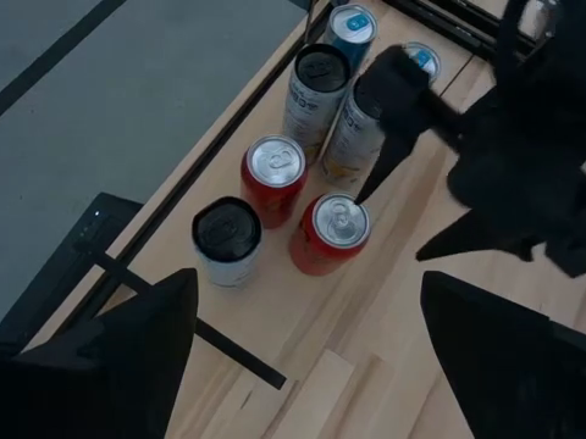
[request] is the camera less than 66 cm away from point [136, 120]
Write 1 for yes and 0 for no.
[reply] 0
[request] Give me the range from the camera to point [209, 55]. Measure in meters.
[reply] Depth: 1.589 m.
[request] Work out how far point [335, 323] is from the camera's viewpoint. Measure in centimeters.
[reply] It's roughly 49.5 cm from the lens.
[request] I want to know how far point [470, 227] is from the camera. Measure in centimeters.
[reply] 27.9 cm.
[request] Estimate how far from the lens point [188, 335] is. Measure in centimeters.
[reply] About 9.3 cm from the camera.
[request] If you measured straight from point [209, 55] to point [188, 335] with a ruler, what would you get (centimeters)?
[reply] approx 167.7 cm
